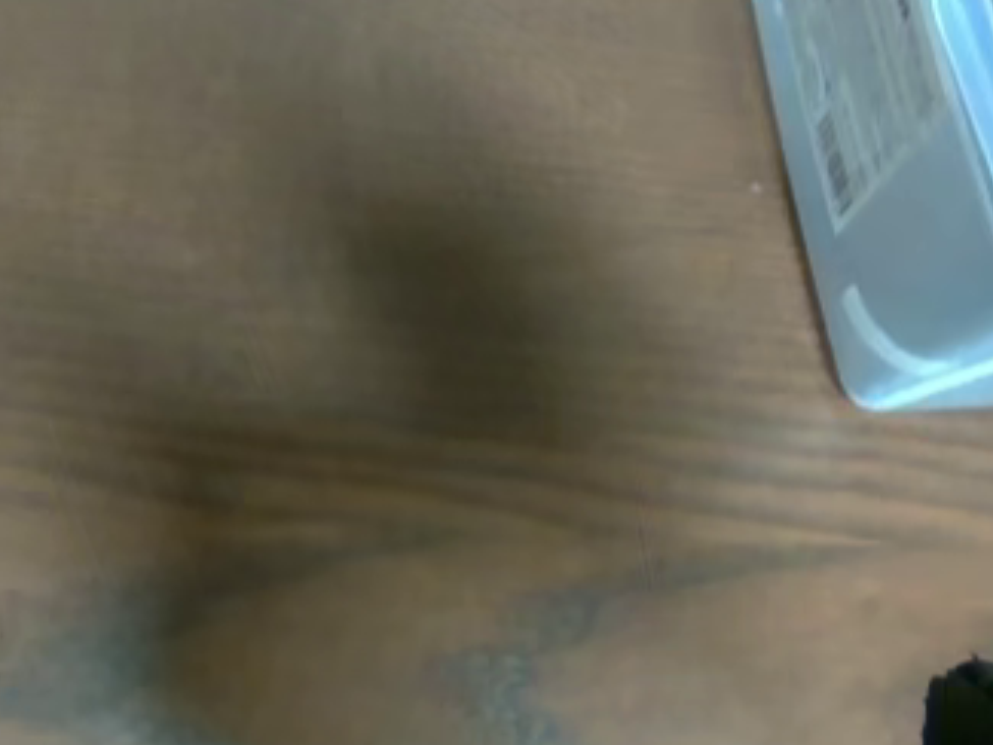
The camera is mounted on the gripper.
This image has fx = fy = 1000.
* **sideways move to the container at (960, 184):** 10cm right
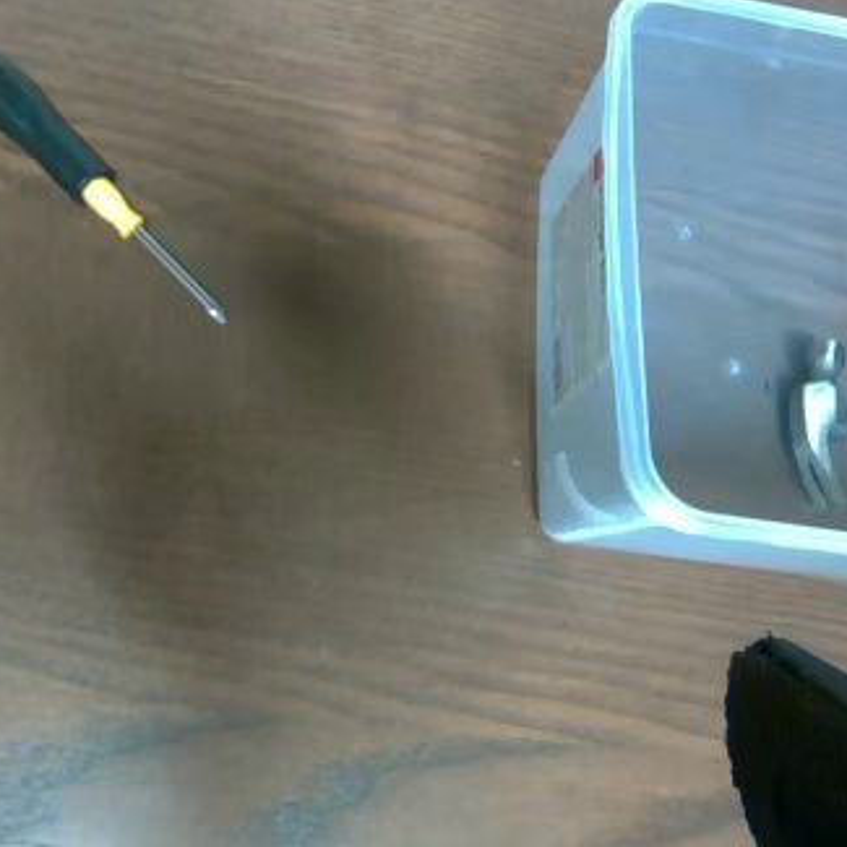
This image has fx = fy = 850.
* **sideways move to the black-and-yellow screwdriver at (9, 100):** 12cm left
